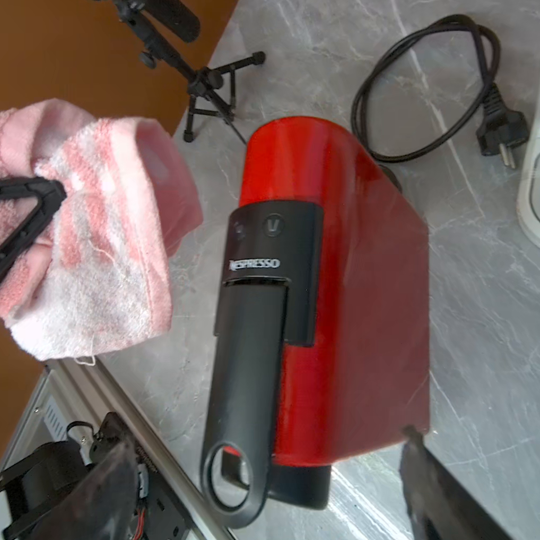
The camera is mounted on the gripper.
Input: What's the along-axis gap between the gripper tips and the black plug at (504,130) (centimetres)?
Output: 25.9 centimetres
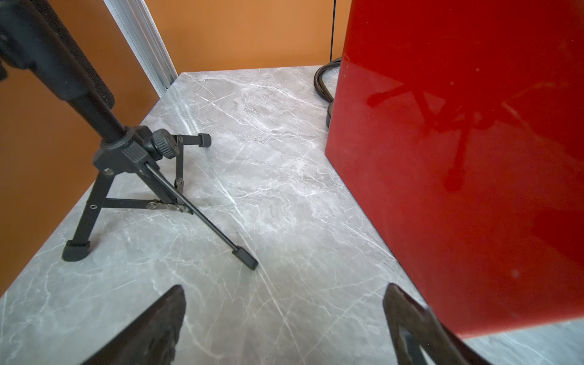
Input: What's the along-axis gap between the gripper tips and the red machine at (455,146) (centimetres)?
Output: 3.4 centimetres
